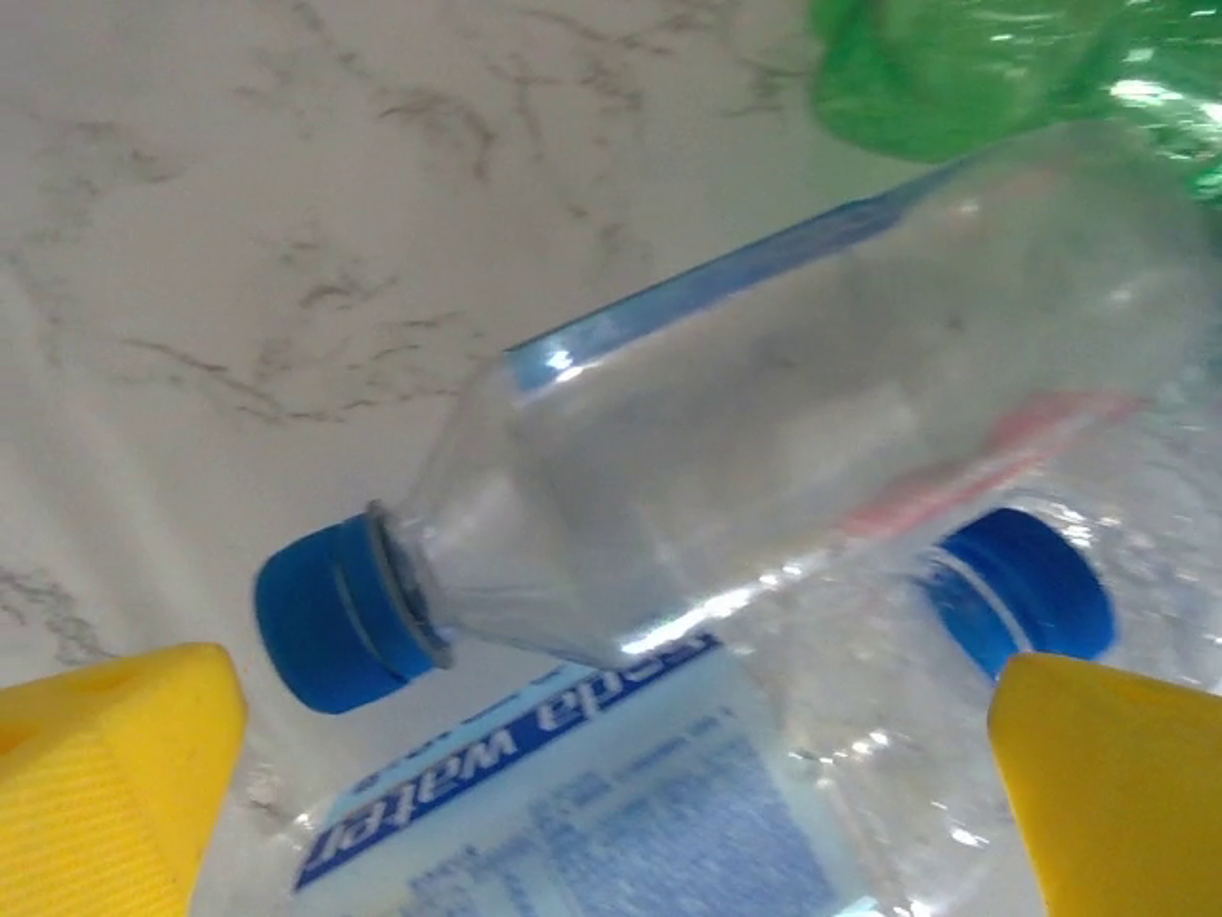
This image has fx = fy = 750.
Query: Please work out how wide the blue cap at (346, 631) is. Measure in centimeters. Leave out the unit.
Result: 2.5
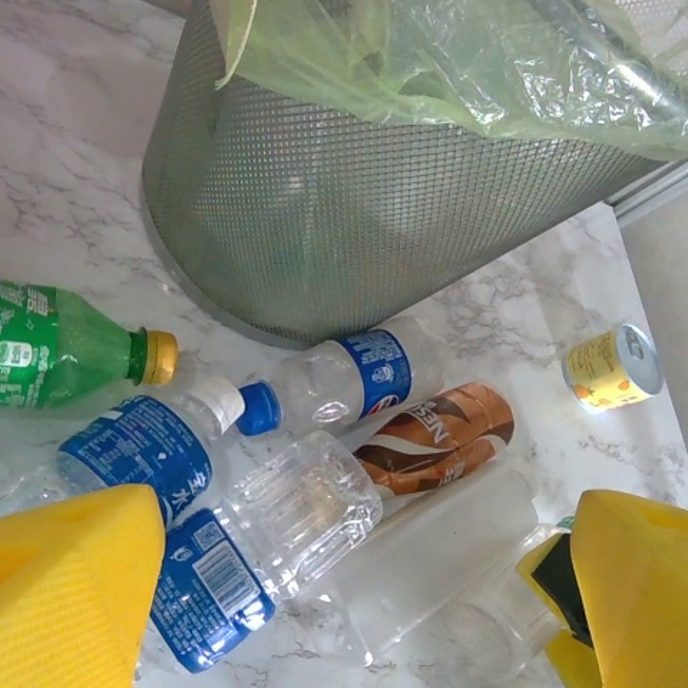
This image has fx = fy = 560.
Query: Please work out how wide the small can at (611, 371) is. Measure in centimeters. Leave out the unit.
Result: 9.3
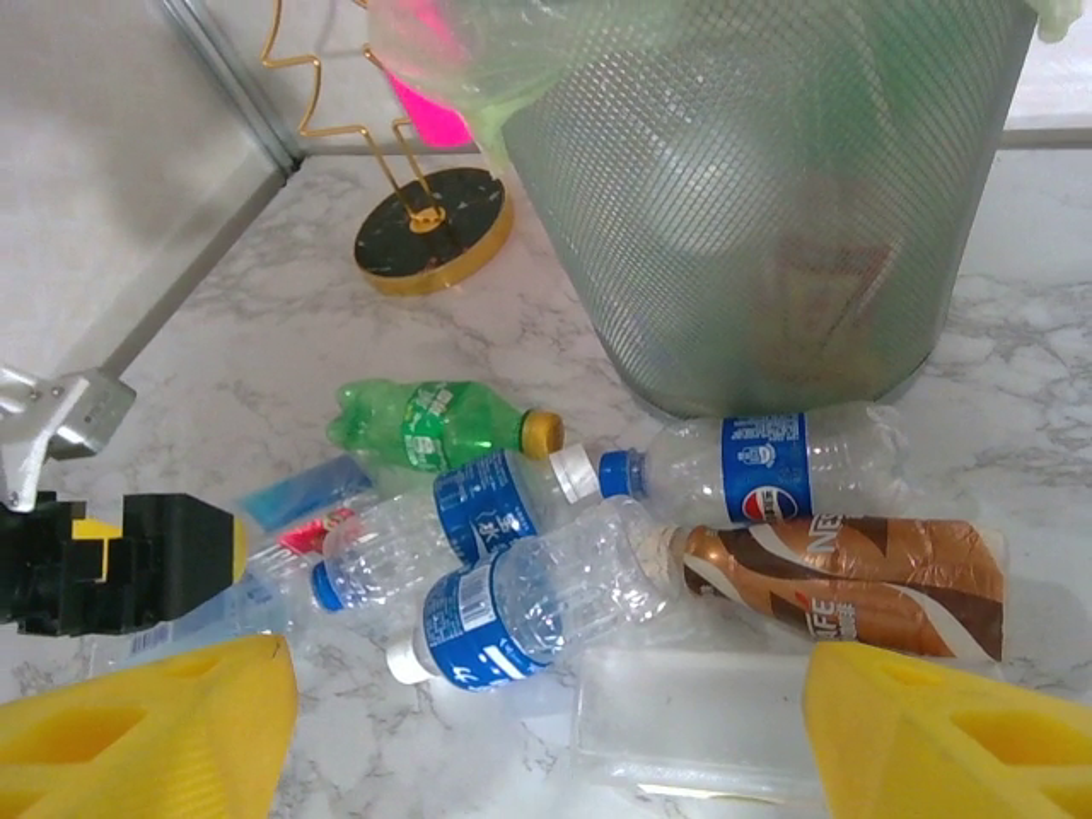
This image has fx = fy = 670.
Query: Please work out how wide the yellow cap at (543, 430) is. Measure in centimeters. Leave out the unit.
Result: 2.7
